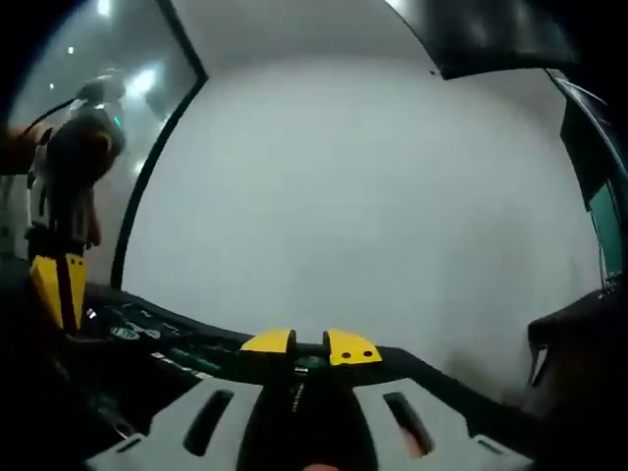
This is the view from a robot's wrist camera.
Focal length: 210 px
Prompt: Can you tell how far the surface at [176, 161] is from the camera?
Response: 858 mm

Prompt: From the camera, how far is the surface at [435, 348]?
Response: 518 mm

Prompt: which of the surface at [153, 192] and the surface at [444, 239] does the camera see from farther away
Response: the surface at [153, 192]

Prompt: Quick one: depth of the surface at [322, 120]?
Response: 832 mm

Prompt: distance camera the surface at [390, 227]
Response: 660 mm

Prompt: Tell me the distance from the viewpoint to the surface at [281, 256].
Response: 664 mm

